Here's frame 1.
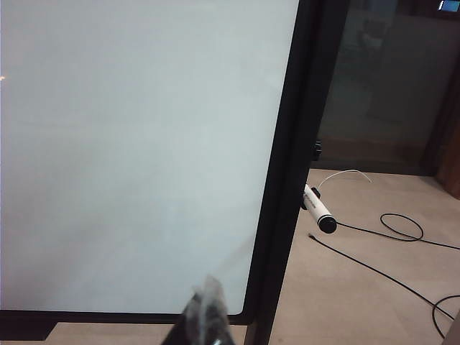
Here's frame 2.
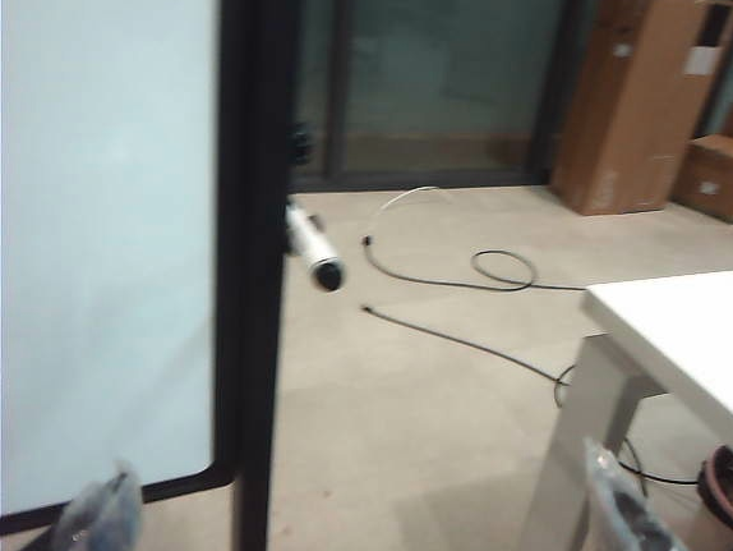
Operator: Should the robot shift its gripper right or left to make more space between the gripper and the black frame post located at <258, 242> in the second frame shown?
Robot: right
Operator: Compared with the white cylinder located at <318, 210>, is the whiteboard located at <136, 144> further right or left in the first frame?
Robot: left
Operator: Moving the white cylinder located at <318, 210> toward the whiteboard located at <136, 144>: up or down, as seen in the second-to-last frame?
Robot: up
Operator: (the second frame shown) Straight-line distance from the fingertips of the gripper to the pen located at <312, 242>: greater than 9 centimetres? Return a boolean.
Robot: true
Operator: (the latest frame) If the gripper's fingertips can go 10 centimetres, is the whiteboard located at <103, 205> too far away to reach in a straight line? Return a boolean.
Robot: true
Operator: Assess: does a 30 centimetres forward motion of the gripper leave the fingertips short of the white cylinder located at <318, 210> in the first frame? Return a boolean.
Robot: false
